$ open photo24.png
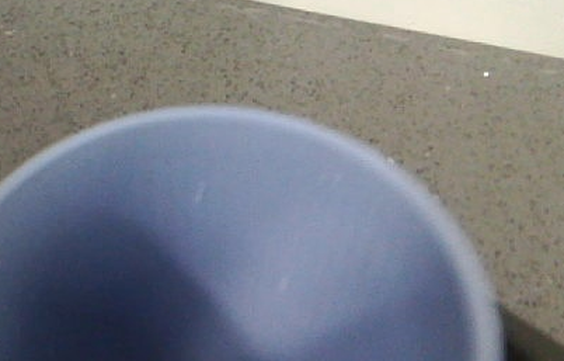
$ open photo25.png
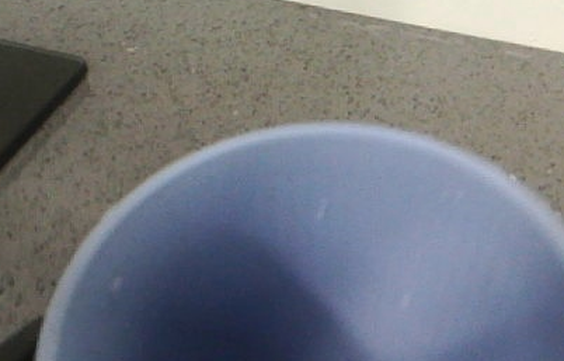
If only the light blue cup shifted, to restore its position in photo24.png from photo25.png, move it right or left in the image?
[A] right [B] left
B
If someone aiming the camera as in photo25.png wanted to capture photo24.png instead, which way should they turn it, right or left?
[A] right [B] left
A
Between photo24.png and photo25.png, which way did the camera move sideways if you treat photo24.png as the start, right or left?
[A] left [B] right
A
